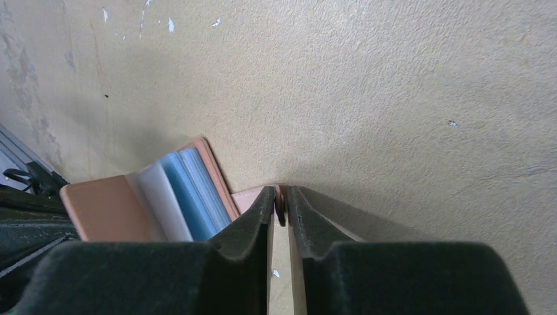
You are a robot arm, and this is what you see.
Query: The spot at pixel (516, 168) and the spot at pixel (518, 256): distance (mm)? No need to be exact.
Result: roughly 34mm
Query: Of the spot at pixel (516, 168) and the spot at pixel (321, 159), which sits deeper in the scene?
Result: the spot at pixel (321, 159)
Query: Estimate how far from the lens the spot at pixel (425, 248) is. [mm] No need to be exact.
Result: roughly 34mm
